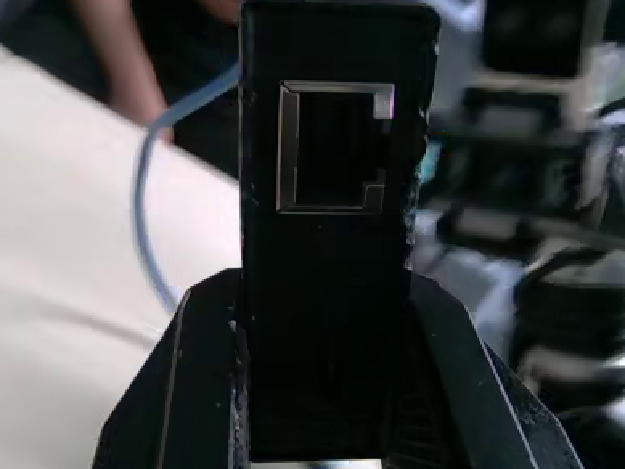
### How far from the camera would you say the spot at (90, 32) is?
About 0.829 m.

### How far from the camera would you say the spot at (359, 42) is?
About 0.077 m.

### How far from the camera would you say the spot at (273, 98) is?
About 0.076 m.

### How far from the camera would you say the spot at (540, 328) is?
About 0.349 m.

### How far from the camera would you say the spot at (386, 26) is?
About 0.077 m.

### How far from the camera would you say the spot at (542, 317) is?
About 0.347 m.

